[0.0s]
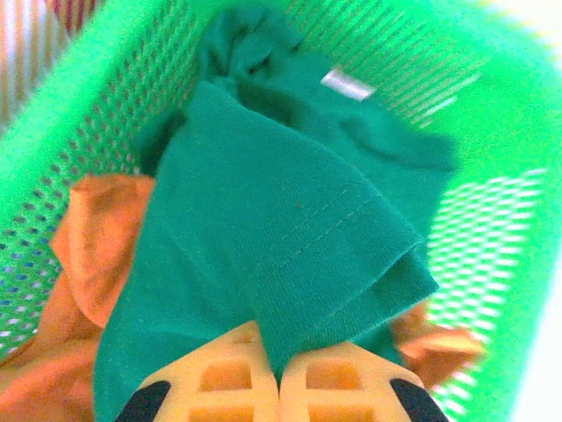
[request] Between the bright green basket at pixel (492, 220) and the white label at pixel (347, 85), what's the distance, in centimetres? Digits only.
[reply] 12
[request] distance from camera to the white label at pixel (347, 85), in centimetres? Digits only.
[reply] 22
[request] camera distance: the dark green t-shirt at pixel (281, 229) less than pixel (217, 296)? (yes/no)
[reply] Yes.
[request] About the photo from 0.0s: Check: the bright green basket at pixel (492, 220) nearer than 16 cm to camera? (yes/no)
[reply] No.
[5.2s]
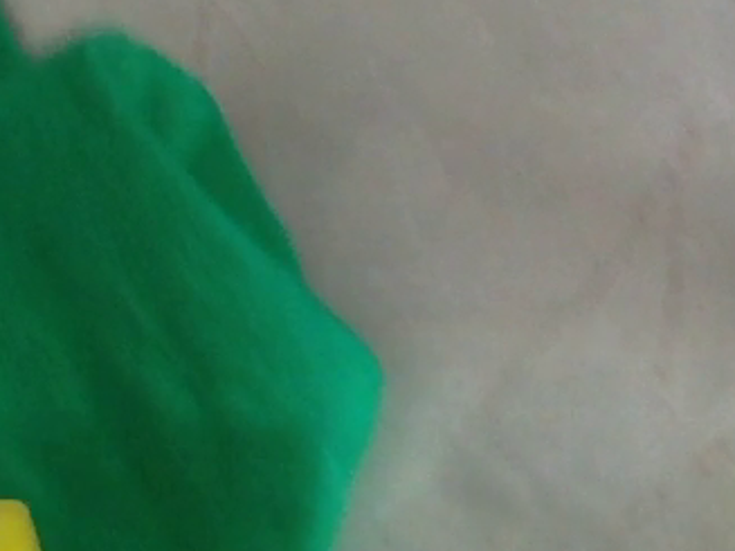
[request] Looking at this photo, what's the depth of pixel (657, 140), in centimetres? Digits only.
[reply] 13
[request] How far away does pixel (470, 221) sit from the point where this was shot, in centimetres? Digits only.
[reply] 14
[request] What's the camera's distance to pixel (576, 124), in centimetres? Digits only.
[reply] 14
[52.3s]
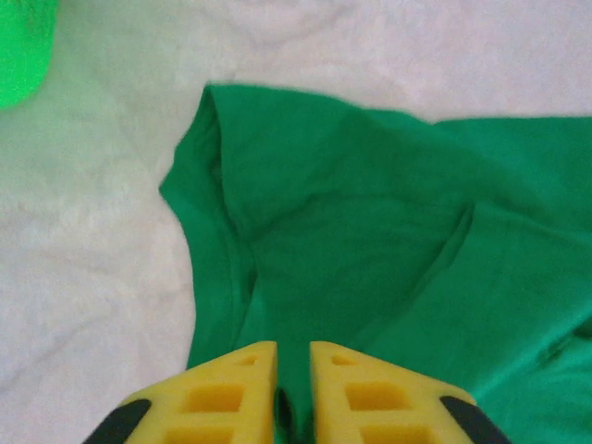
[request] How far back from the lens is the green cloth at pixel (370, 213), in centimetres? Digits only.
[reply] 19
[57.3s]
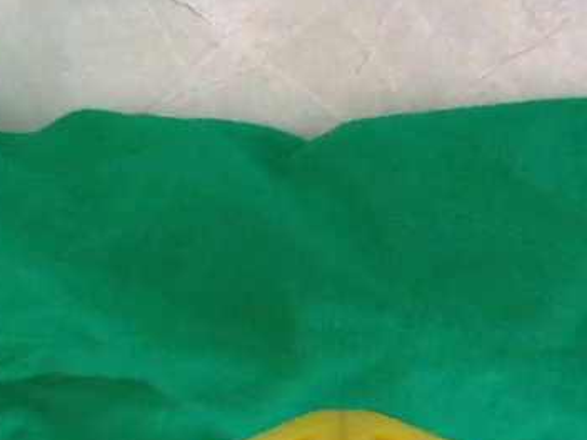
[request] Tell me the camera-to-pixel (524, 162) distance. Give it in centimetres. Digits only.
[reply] 12
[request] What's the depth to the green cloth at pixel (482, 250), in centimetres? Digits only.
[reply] 11
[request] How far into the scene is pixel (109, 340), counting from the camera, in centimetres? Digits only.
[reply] 11
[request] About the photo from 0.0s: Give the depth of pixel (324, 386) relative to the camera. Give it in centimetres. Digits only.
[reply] 7
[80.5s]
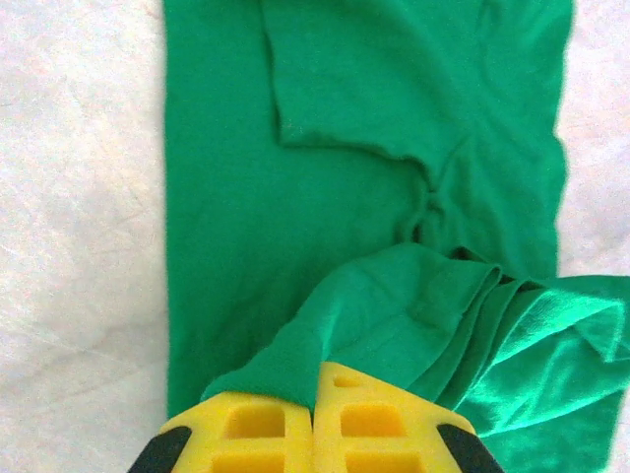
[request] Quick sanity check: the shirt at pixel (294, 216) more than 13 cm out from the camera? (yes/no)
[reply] Yes.
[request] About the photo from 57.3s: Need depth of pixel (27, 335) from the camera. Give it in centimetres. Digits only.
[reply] 12
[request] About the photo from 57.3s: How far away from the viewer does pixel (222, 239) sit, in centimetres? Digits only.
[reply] 11
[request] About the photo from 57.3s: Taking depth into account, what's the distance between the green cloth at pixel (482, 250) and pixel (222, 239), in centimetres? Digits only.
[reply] 5
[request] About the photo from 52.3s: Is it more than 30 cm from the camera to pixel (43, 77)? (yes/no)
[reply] No.
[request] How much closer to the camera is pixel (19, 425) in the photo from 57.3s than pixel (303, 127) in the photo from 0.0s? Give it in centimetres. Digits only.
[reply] 6
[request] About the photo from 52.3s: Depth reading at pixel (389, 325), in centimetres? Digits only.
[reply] 19
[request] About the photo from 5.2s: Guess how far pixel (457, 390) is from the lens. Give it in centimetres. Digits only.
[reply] 13
